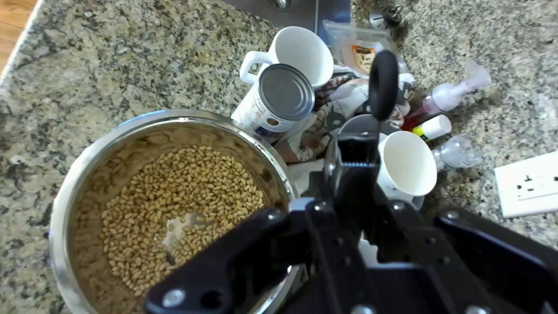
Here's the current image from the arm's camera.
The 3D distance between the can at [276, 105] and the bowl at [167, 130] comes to 12.6 cm.
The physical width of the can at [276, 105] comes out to 6.9 cm.
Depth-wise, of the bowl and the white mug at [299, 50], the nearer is the bowl.
